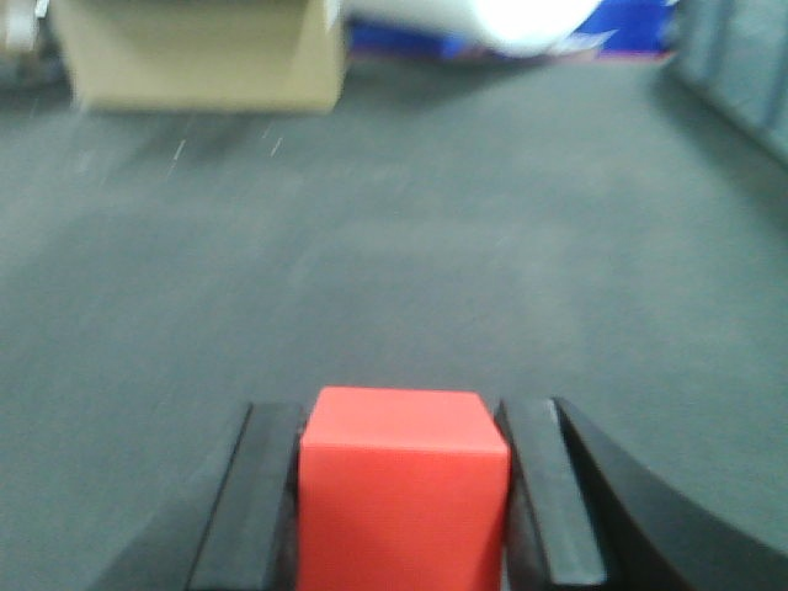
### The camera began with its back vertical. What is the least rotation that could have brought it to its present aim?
approx. 37°

